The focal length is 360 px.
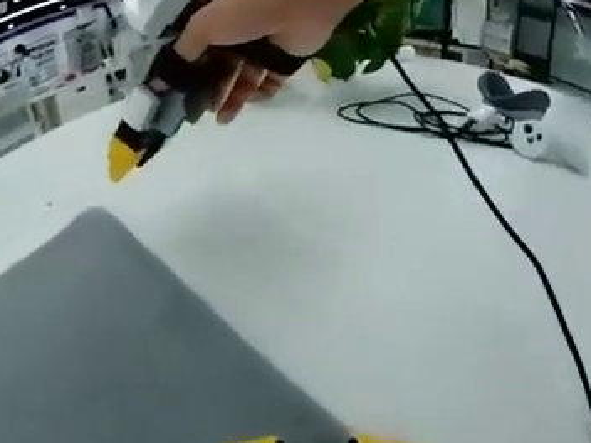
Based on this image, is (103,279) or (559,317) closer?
(559,317)

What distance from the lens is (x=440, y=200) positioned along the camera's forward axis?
343 mm

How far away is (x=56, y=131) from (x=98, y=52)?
2.594m

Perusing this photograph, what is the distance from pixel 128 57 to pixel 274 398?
9.167ft

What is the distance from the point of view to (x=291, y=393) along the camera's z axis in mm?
176

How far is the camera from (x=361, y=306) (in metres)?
0.228

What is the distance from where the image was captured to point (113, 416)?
0.163 metres

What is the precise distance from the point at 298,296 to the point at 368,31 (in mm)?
503

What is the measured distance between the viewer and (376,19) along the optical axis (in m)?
0.548

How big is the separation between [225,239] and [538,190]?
0.369m

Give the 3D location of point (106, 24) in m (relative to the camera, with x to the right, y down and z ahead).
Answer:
(-3.476, -3.720, 5.118)

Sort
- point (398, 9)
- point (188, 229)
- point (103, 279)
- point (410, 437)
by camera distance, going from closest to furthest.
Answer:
1. point (410, 437)
2. point (103, 279)
3. point (188, 229)
4. point (398, 9)

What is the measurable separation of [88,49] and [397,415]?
3607 millimetres

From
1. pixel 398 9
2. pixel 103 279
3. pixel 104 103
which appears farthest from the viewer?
pixel 104 103

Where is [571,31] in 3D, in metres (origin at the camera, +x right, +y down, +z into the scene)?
(4.448, -3.551, 4.053)

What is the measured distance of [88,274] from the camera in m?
0.275

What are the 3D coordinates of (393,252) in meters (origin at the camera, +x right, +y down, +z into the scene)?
(0.077, 0.024, 0.274)

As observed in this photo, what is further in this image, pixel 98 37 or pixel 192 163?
pixel 98 37

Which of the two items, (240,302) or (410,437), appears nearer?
(410,437)

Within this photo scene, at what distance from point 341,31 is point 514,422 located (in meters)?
0.601

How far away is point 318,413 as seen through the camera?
165 millimetres

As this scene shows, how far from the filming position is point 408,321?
0.700ft

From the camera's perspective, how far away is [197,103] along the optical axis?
0.266 metres
